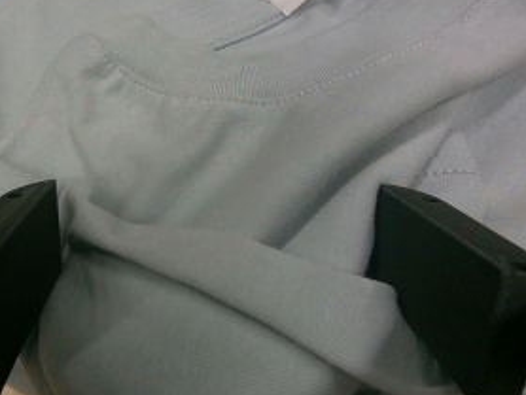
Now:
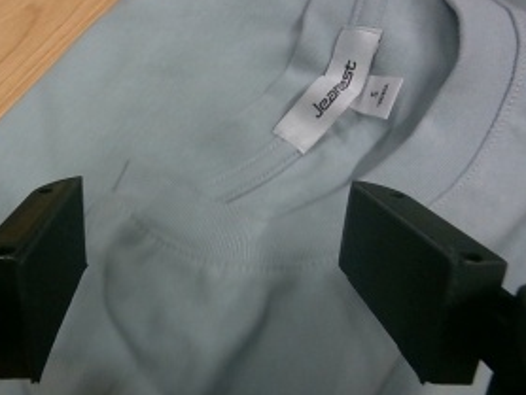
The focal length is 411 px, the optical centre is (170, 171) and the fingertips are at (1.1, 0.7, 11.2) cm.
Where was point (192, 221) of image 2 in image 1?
[161, 62]
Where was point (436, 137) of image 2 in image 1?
out of view
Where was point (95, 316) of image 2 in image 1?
[59, 140]
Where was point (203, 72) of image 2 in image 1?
out of view
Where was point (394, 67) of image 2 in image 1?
out of view
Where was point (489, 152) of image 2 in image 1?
[483, 7]
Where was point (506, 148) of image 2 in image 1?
[503, 6]
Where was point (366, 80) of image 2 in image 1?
out of view
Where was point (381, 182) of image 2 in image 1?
[361, 25]
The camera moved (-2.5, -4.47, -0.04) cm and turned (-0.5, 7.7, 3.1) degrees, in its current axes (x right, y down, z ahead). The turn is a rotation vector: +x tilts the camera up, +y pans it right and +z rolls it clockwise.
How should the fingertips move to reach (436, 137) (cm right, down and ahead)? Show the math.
In image 1: out of view, so can't triangulate
Estimated depth ≈ 10.6 cm
Right of the camera = (x - centre x) * depth / focal length = (436 - 170) * 10.6 / 411 = 6.9 cm
Down from the camera = (y - centre y) * depth / focal length = (137 - 171) * 10.6 / 411 = -0.9 cm
From the fingertips = (right, down, depth) - fingertips = (6.9, -0.9, 10.6) - (1.1, 0.7, 11.2) = (5.8, -1.6, -0.6) cm
Would closing now pinch that exact spot? no
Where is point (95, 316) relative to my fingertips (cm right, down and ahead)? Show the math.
In image 1: (59, 140)
Lens distortion: small
Without the rotation = (59, 140) rotated by (0.5, -7.7, -3.1) degrees = (-5, 143)
Shift in y = 143 - 316 = -173 px
Pixels from centre = 143 - 171 = -28 px
Depth = (focal length * move down - pixels from centre * move ahead) / shift = (411 * (-4.47) - (-28) * (-0.04)) / (-173) = (-1837.17 - 1.12) / (-173) = -1838.29 / (-173) = 10.6 cm
Right of the camera = (x - centre x) * depth / focal length = (95 - 170) * 10.6 / 411 = -1.9 cm
Down from the camera = (y - centre y) * depth / focal length = (316 - 171) * 10.6 / 411 = 3.7 cm
From the fingertips = (right, down, depth) - fingertips = (-1.9, 3.7, 10.6) - (1.1, 0.7, 11.2) = (-3.0, 3.0, -0.6) cm
Would closing now pinch that exact spot? no
